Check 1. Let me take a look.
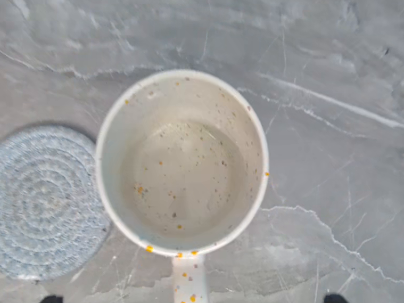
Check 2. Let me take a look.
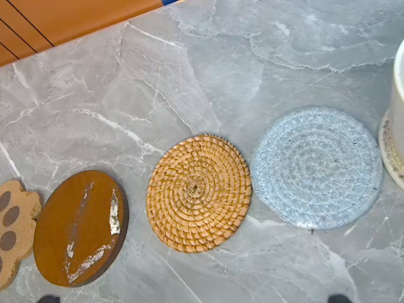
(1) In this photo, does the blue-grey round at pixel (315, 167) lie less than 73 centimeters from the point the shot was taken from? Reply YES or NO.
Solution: YES.
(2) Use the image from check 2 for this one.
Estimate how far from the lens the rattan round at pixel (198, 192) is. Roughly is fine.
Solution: 35 centimeters, roughly.
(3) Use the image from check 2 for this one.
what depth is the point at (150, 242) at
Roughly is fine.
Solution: Looks like 35 centimeters.
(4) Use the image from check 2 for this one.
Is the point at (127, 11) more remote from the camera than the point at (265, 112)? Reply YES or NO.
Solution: YES.
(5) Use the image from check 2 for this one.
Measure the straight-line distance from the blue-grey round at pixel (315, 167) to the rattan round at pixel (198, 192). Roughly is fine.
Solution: ~11 centimeters
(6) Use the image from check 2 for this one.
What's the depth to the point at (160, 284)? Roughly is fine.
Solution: Close to 33 centimeters.
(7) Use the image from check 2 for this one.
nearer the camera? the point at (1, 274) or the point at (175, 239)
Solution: I'd say the point at (175, 239).
